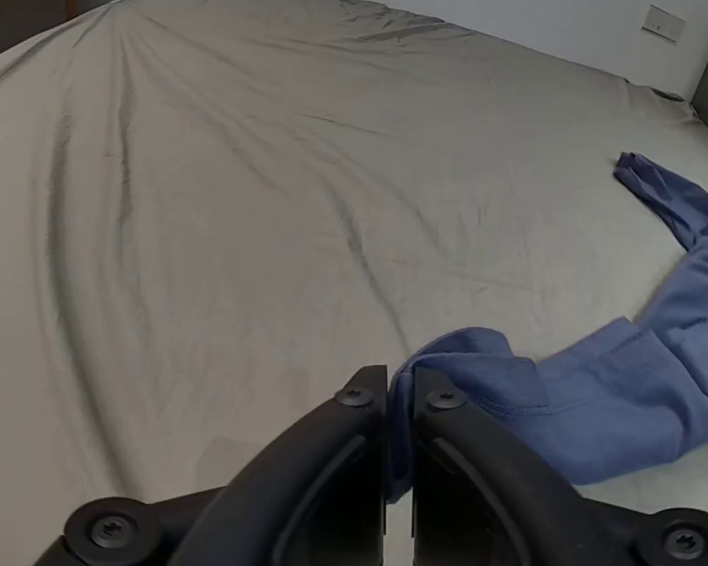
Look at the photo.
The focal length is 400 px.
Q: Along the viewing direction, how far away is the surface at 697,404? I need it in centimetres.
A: 21.7 cm
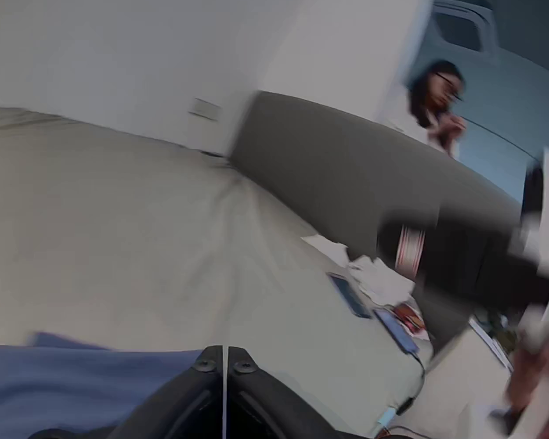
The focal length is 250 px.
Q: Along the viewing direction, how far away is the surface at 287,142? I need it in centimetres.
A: 117.9 cm
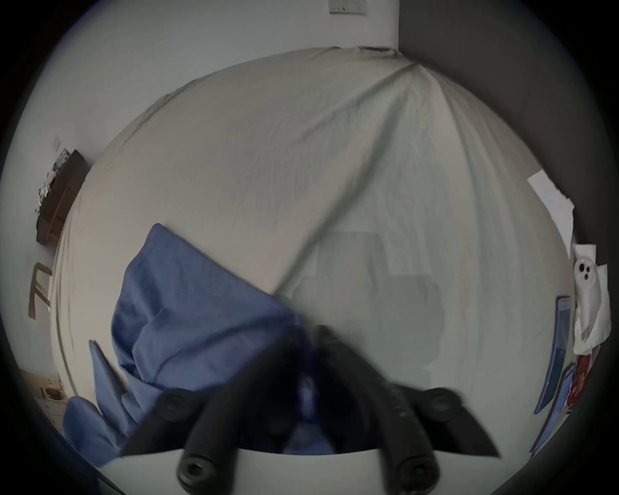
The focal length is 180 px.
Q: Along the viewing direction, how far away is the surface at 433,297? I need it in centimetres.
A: 10.7 cm
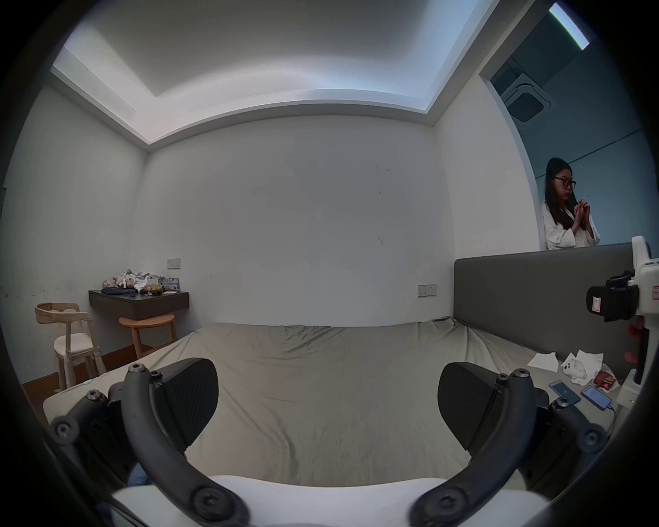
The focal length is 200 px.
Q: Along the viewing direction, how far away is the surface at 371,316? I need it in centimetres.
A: 142.3 cm
